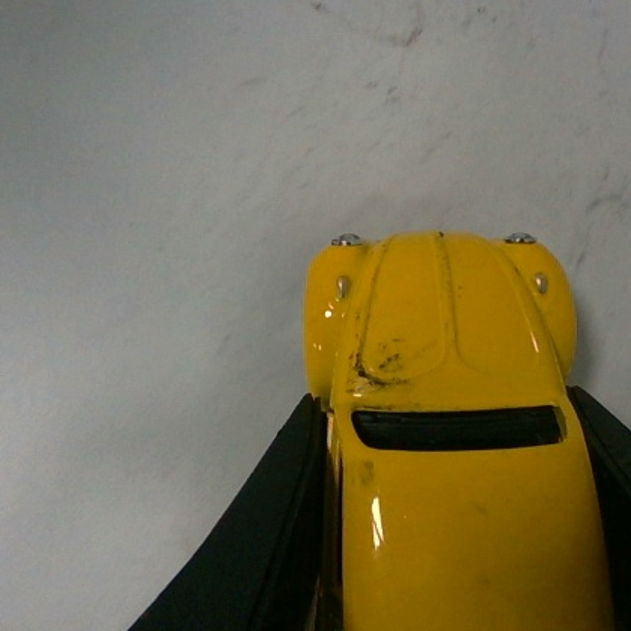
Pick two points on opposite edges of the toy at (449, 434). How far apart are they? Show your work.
Real size ≈ 3.5 cm
Endpoints: (329, 441), (580, 428)
Apparent size = √((580 - 329)² + (441 - 428)²) = 251 px
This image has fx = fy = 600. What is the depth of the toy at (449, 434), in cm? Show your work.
Distance from the camera = focal length × real size / apparent size = 600 × 3.5 / 251 = 8.4 cm
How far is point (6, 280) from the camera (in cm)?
11.6
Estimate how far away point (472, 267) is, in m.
0.10
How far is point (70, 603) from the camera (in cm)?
10.1
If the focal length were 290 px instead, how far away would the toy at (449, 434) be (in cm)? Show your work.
Distance from the camera = focal length × real size / apparent size = 290 × 3.5 / 251 = 4.0 cm
